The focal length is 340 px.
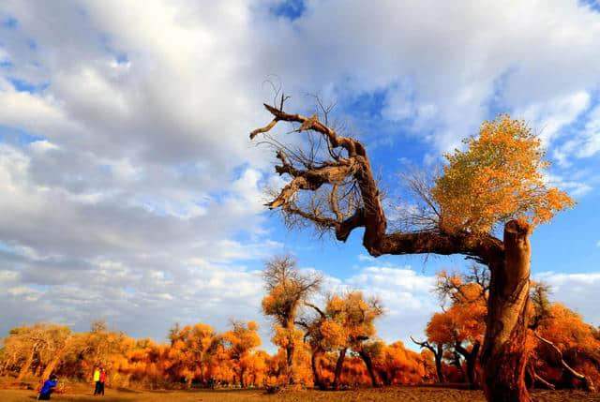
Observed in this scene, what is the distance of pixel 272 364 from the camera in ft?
159

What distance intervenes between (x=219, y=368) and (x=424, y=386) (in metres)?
28.4

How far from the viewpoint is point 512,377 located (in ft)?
24.4

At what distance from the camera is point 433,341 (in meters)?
30.1

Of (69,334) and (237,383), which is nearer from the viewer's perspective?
(69,334)

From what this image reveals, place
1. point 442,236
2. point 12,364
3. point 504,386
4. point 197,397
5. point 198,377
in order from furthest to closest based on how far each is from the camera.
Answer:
point 198,377
point 12,364
point 197,397
point 442,236
point 504,386

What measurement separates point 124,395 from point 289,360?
45.3ft

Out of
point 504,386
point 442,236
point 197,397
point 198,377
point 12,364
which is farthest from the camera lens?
point 198,377

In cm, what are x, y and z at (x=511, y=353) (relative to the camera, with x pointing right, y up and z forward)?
(468, -339, 752)

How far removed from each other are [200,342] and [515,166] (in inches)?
1861

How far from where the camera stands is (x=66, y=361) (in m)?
39.4

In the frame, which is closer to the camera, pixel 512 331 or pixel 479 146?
pixel 512 331

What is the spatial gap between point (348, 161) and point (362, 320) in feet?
96.8

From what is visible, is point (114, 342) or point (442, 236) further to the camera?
point (114, 342)

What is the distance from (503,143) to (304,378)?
26945mm

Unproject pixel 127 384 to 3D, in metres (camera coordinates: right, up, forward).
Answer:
(-20.60, -21.89, 40.44)

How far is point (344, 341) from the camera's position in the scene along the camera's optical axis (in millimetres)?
31250

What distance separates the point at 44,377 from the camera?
33875 mm

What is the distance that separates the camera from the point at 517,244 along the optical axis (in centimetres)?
785

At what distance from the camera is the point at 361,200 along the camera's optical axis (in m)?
8.59

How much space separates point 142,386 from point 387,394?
32.7 metres

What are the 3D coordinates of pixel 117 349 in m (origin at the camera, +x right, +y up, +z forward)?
(-22.69, -18.55, 42.25)

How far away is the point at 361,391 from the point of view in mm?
26750
